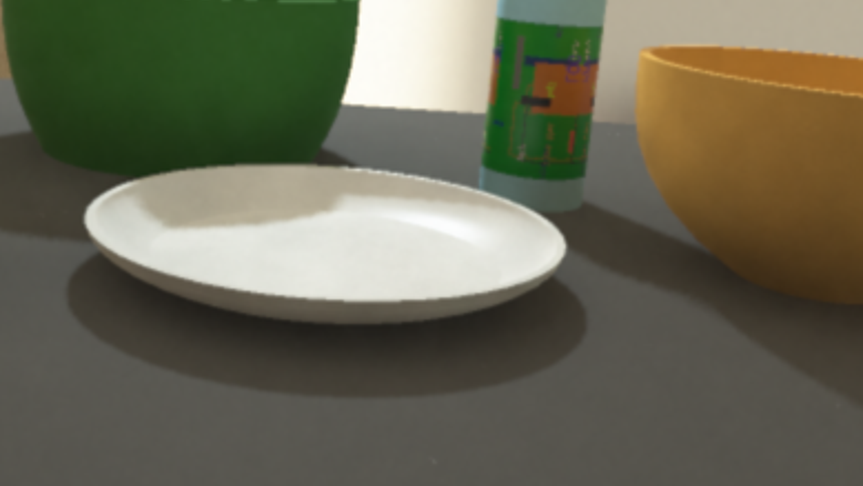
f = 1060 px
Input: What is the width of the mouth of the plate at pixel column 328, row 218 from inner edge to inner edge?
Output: ~16.3 centimetres
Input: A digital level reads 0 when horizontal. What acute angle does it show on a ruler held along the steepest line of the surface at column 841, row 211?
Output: ~66 deg
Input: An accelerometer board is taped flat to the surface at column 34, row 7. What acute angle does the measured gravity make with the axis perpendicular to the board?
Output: ~88 deg
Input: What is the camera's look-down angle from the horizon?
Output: ~16 deg
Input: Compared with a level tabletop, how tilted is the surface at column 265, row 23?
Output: ~89 deg
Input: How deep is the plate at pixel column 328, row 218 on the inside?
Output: ~1.4 centimetres
